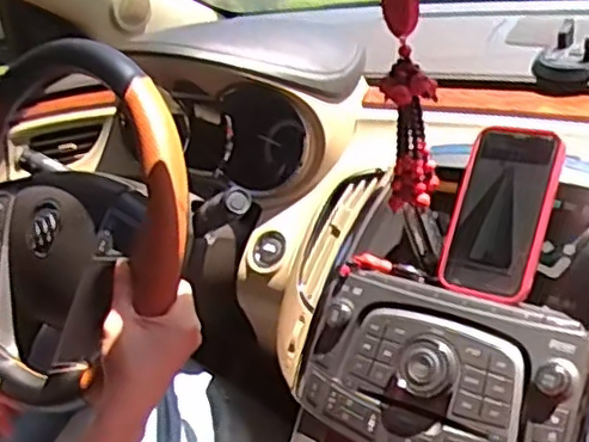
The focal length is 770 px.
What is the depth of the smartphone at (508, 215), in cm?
67.6
